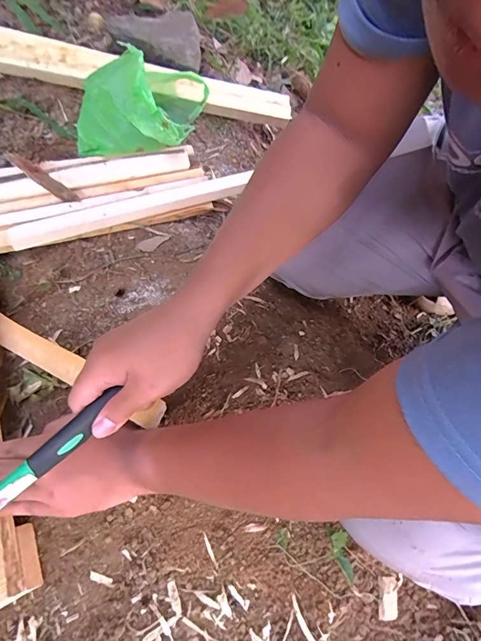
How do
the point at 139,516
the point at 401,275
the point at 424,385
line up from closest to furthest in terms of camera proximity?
the point at 424,385, the point at 139,516, the point at 401,275

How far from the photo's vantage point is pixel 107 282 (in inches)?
20.78

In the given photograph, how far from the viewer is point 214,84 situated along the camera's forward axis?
68.2 cm

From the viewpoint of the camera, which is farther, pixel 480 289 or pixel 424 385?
pixel 480 289

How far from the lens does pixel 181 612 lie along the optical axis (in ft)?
1.23

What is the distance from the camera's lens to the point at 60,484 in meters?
0.35

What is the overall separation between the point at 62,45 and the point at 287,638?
0.96m

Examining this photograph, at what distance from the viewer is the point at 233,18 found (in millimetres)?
843

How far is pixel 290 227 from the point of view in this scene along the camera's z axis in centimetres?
34.3

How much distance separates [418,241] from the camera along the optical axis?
0.47 metres

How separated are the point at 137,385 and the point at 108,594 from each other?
24.3 centimetres

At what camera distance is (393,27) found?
0.874 ft

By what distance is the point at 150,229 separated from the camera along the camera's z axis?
57.3 centimetres

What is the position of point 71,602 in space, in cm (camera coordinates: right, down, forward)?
(-16.7, 27.8, 36.2)

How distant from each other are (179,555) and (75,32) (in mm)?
903

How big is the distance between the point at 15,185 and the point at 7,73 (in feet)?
0.92

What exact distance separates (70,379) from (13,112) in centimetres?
52.1

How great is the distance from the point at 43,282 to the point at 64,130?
30.9cm

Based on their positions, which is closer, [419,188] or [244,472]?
[244,472]

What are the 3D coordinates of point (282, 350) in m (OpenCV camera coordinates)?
(0.060, 0.044, 0.532)

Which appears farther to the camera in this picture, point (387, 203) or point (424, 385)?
point (387, 203)

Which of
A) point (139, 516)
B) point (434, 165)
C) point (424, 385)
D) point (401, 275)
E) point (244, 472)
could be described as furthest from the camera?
point (401, 275)

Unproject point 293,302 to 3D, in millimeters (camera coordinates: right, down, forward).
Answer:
(86, -30, 597)
